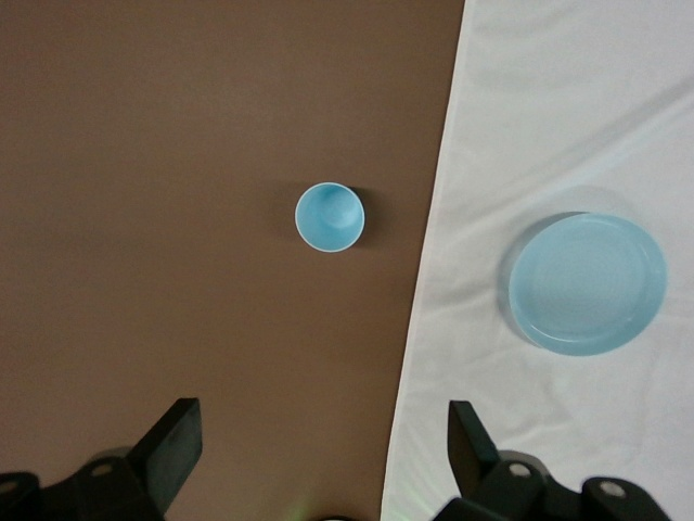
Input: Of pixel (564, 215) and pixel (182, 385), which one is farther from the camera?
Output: Pixel (182, 385)
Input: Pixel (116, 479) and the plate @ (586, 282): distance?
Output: 544 mm
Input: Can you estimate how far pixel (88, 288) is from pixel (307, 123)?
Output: 392 mm
